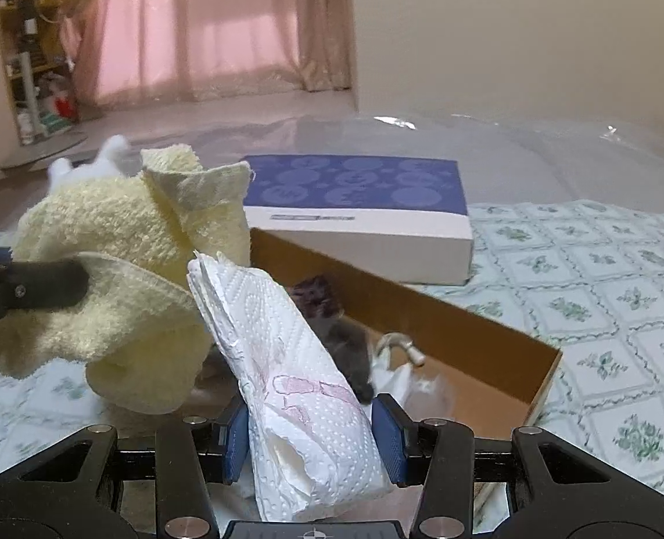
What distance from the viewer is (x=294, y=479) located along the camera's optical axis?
108 millimetres

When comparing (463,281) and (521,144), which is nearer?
(463,281)

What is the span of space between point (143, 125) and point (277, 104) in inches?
21.03

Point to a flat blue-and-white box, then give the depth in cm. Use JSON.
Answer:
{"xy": [362, 211], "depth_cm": 49.5}

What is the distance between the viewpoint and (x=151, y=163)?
0.597 feet

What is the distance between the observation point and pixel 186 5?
5.467ft

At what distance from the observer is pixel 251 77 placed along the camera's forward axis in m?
1.865

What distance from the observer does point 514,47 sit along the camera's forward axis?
1120 millimetres

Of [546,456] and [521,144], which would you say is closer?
[546,456]

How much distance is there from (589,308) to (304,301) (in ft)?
0.989

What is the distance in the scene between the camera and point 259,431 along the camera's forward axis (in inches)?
4.52

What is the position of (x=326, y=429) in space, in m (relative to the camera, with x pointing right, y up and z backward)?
(-0.001, -0.046, -0.119)

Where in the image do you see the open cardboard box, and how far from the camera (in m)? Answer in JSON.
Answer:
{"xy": [501, 356], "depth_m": 0.315}

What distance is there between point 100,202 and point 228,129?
110.9cm

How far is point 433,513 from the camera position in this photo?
0.060 m

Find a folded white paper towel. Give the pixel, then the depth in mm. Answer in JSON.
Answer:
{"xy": [292, 373], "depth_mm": 133}

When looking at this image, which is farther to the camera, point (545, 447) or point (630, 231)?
point (630, 231)

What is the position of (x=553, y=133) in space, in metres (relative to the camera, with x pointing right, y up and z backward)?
(0.604, 0.377, -1.036)

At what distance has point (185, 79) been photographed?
183.9 cm

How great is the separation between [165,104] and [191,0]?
0.529m
